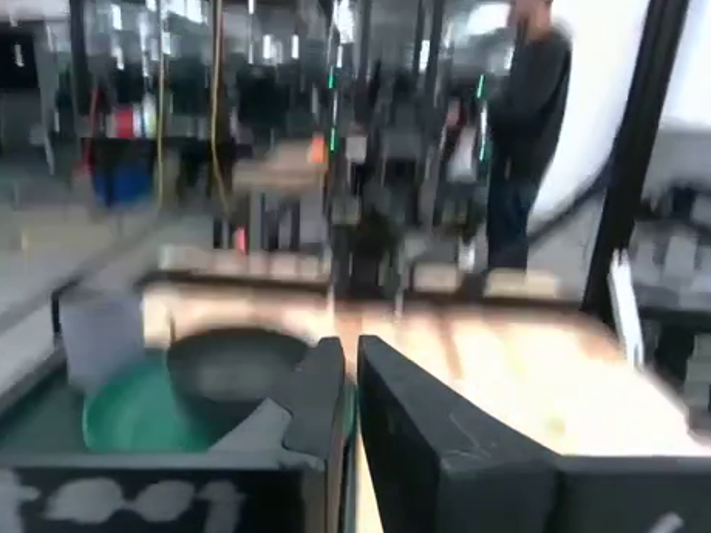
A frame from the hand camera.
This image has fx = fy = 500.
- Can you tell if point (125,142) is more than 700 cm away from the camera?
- No.
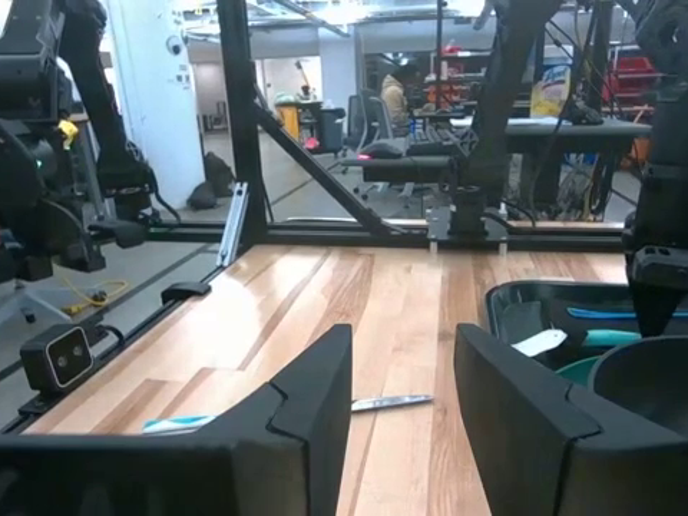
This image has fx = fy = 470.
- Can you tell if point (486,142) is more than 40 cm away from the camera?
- Yes.
